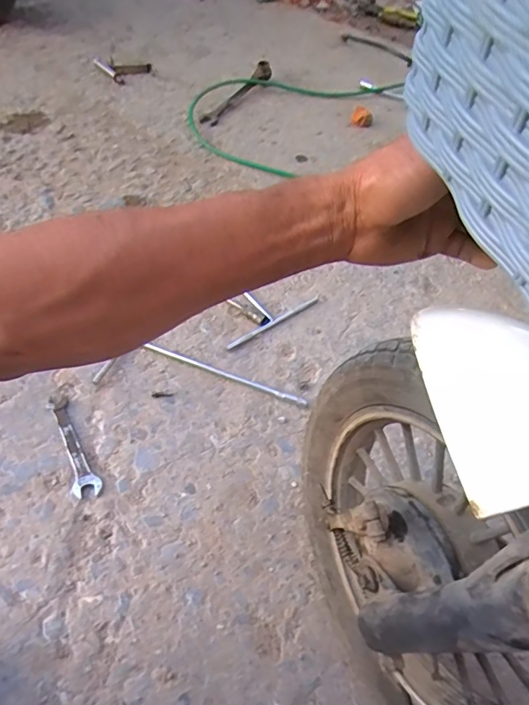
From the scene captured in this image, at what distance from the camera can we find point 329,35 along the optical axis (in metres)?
1.342

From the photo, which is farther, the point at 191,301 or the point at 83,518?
the point at 83,518

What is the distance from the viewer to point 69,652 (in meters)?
0.516

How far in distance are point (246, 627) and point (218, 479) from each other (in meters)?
0.173

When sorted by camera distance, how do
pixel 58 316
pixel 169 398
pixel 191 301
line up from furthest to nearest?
pixel 169 398 > pixel 191 301 > pixel 58 316

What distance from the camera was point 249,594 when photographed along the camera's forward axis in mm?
561

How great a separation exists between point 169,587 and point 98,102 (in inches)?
40.12

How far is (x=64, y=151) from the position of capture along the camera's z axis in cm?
100.2

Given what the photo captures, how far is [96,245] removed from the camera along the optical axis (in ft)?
0.896

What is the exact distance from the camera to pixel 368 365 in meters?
0.413

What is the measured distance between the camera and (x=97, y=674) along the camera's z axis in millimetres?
507

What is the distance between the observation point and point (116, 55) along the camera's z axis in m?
1.165

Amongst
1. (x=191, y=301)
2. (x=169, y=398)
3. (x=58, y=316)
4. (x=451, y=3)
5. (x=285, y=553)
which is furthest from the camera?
(x=169, y=398)

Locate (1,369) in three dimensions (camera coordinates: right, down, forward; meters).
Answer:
(-0.157, 0.010, 0.291)

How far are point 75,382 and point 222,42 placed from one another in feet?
3.497

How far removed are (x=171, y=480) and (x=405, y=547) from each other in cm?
33.1

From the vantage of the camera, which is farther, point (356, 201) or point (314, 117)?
point (314, 117)

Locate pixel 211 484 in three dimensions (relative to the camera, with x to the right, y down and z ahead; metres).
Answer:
(-0.069, 0.171, 0.630)

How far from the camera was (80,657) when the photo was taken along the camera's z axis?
514mm

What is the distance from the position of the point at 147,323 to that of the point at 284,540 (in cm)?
39.1

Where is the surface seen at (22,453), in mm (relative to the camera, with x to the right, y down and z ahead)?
(-313, 132, 631)

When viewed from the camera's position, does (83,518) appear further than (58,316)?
Yes

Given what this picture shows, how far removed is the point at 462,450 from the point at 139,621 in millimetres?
425
